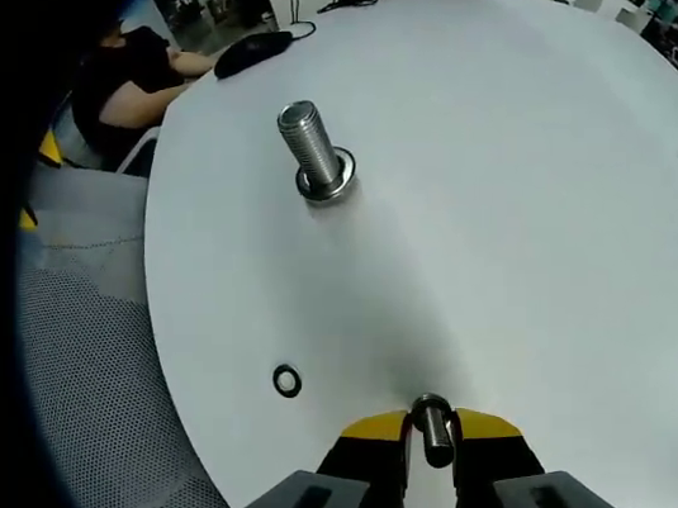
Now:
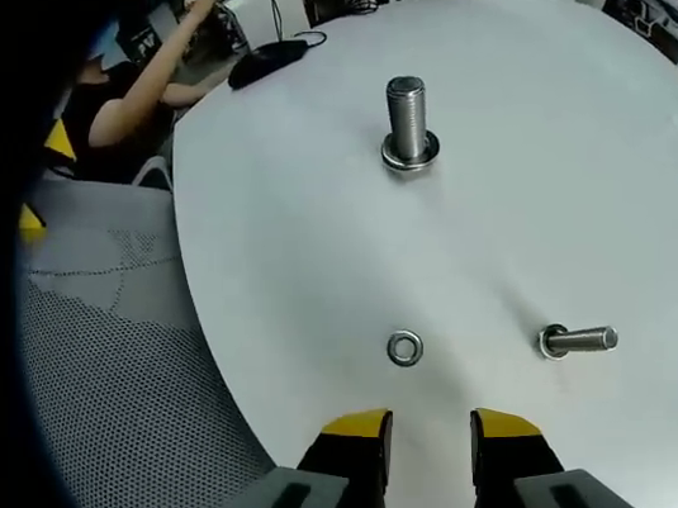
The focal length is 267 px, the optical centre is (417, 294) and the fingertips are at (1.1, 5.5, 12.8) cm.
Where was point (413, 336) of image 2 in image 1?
[294, 369]
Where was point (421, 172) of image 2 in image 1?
[336, 202]
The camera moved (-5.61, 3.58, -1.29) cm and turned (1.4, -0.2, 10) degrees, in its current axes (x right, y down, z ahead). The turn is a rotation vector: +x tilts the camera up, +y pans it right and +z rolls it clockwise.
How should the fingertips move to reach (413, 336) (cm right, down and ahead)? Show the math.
Same point in image 1: (294, 369)
Lens distortion: too large to triangulate
Depth by eye ~ 14.4 cm
Right of the camera = (x - centre x) * depth / focal length = (413 - 417) * 14.4 / 267 = -0.2 cm
Down from the camera = (y - centre y) * depth / focal length = (336 - 294) * 14.4 / 267 = 2.3 cm
From the fingertips = (right, down, depth) - fingertips = (-0.2, 2.3, 14.4) - (1.1, 5.5, 12.8) = (-1.3, -3.2, 1.6) cm
Would the fingertips close on that exact spot? no
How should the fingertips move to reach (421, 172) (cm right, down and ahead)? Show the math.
Same point in image 1: (336, 202)
Lens distortion: small
With the camera's turn undone = (336, 202) rotated by (-1.4, 0.2, -10) degrees = (324, 224)
Disparity in x = 324 - 421 = -97 px
Pixels from centre = 324 - 417 = -93 px
Depth = (focal length * move right - pixels from centre * move ahead) / disparity = (267 * (-5.61) - (-93) * (-1.29)) / (-97) = (-1497.87 - 119.97) / (-97) = -1617.84 / (-97) = 16.7 cm
Right of the camera ~ 0.2 cm
Down from the camera ~ -8.2 cm
From the fingertips = (right, down, depth) - fingertips = (0.2, -8.2, 16.7) - (1.1, 5.5, 12.8) = (-0.9, -13.7, 3.9) cm
Would the fingertips close on that exact spot? no
